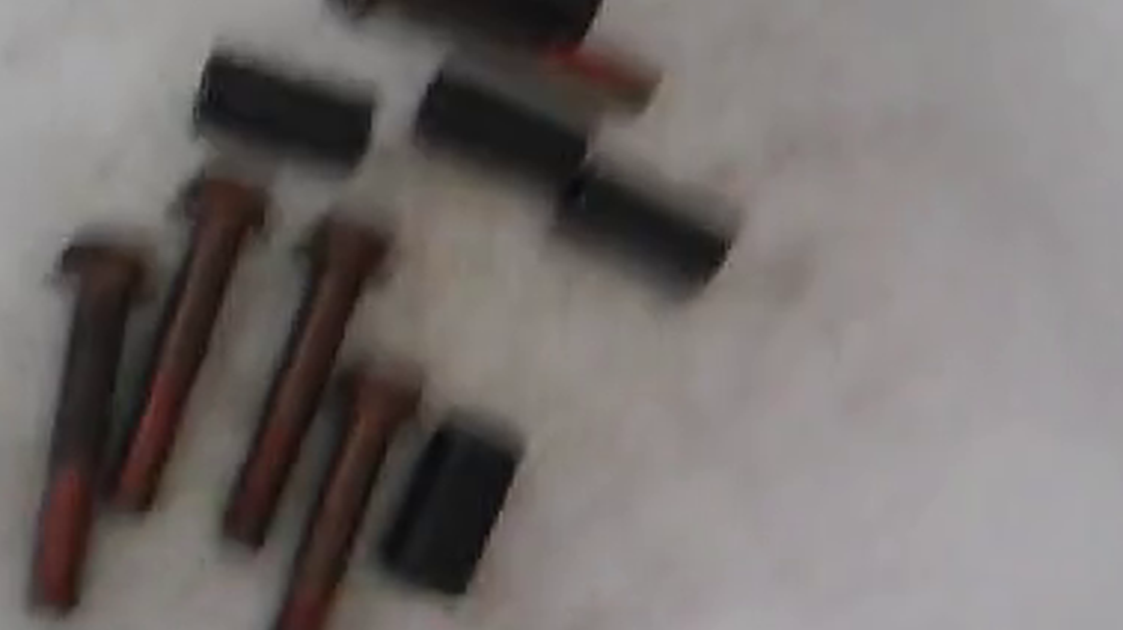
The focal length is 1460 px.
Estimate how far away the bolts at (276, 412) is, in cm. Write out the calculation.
Physical span ≈ 6.3 cm
Edge pixels: (225, 534), (358, 222)
Span in pixels = sqrt((358 - 225)^2 + (534 - 222)^2) = 339 px
Depth = focal length * physical span / span in pixels = 1460 * 6.3 / 339 = 27.1 cm
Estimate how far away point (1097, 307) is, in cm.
31.7
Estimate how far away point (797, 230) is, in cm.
30.1
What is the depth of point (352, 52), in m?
0.28
